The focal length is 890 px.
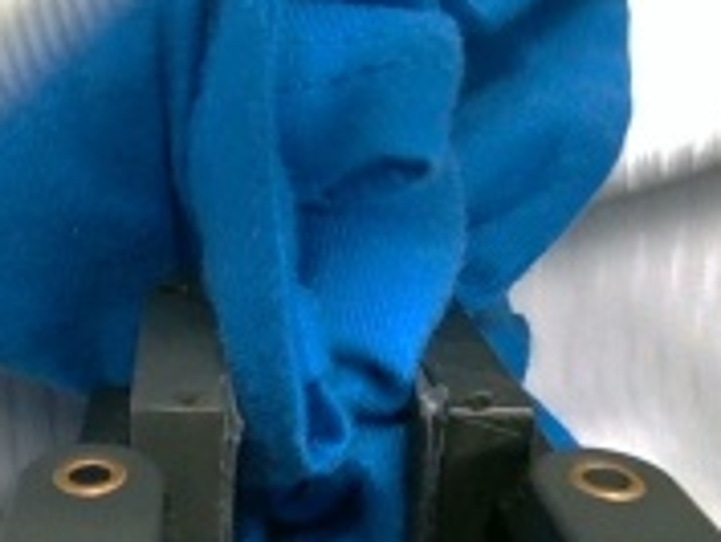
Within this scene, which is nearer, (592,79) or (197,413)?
(197,413)

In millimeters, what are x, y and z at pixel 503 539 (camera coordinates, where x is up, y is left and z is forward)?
(-24, -12, 80)

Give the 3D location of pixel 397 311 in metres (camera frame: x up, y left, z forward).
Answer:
(-0.004, -0.003, 0.089)

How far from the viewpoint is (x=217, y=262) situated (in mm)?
85

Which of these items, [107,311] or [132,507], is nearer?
[132,507]

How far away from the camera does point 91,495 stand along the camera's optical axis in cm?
6.7

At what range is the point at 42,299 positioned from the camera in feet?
0.31

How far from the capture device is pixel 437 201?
0.09 m

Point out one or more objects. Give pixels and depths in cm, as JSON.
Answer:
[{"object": "blue cloth", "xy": [360, 148], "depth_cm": 8.9}]

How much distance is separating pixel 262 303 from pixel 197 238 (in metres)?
0.01

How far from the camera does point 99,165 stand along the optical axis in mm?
92

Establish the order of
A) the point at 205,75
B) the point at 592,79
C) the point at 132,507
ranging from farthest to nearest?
the point at 592,79 > the point at 205,75 > the point at 132,507

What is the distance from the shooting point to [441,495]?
8.0cm

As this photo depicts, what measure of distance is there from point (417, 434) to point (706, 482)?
114mm

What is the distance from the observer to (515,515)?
0.08m

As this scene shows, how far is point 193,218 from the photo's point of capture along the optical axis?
9.1cm

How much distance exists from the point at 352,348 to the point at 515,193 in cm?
3.7
